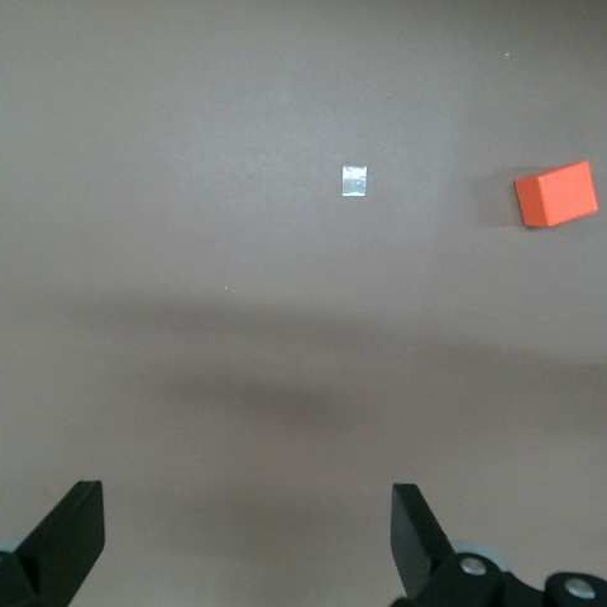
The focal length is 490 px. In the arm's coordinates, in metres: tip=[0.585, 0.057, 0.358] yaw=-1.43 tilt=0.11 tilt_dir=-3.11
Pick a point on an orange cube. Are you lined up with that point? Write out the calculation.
Orange cube: at (558, 195)
Spot straight below the gripper: (273, 301)
Offset right in the image ≈ 0.270 m
Offset up in the image ≈ 0.104 m
Image right, in the arm's axes = (cos(yaw), sin(yaw)) = (cos(-1.43), sin(-1.43)) = (0.140, -0.990)
Image up, in the arm's axes = (-sin(yaw), cos(yaw)) = (0.990, 0.140)
Move = offset right × image right + offset up × image up = 0.270 × (0.140, -0.990) + 0.104 × (0.990, 0.140) = (0.141, -0.253) m
Goal = tip + move = (0.585, 0.057) + (0.141, -0.253) = (0.726, -0.196) m
Length of the move = √(0.141² + (-0.253)²) = 0.290 m
Lined up (within 0.02 m)? 0.290 ≥ 0.02, so no
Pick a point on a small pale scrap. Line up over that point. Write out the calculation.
Small pale scrap: at (355, 180)
Spot straight below the gripper: (273, 301)
Offset right in the image ≈ 0.086 m
Offset up in the image ≈ 0.123 m
Image right, in the arm's axes = (cos(yaw), sin(yaw)) = (cos(-1.43), sin(-1.43)) = (0.140, -0.990)
Image up, in the arm's axes = (-sin(yaw), cos(yaw)) = (0.990, 0.140)
Move = offset right × image right + offset up × image up = 0.086 × (0.140, -0.990) + 0.123 × (0.990, 0.140) = (0.134, -0.068) m
Goal = tip + move = (0.585, 0.057) + (0.134, -0.068) = (0.719, -0.011) m
Length of the move = √(0.134² + (-0.068)²) = 0.150 m
Lined up already (within 0.02 m)? 0.150 ≥ 0.02, so no
